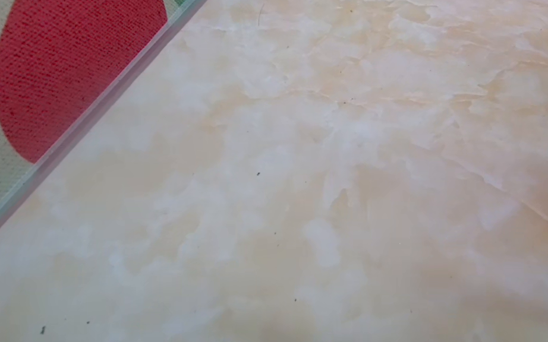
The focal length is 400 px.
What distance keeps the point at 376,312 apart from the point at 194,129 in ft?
0.481

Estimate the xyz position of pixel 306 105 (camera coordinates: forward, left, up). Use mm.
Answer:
(252, -22, 39)

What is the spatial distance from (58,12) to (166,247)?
201mm

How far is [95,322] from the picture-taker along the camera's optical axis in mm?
186

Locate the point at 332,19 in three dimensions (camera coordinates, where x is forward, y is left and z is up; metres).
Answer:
(0.308, -0.048, 0.112)

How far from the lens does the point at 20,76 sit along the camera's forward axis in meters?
0.293

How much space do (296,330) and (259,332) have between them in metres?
0.015

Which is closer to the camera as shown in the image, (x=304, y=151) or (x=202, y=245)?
(x=202, y=245)

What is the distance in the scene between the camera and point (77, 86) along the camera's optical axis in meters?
0.336

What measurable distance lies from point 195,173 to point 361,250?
0.327 ft

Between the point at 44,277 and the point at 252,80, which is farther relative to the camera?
the point at 252,80

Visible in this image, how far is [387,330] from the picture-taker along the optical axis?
163 mm

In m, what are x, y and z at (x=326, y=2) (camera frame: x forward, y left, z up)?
(0.326, -0.045, 0.132)

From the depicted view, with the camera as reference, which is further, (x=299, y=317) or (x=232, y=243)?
(x=232, y=243)

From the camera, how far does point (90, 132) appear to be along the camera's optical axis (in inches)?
10.25

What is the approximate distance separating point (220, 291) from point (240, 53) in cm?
16.9

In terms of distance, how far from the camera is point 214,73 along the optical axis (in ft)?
0.928

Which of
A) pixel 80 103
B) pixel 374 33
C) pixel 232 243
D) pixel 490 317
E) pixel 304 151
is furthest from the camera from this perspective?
pixel 80 103

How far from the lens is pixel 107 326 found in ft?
0.604

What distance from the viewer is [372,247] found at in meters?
0.186

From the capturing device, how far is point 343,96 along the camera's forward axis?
0.253m

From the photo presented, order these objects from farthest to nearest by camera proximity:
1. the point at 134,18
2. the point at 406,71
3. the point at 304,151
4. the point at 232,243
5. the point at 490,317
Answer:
the point at 134,18 > the point at 406,71 > the point at 304,151 > the point at 232,243 > the point at 490,317

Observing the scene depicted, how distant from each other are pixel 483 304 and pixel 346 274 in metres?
0.061
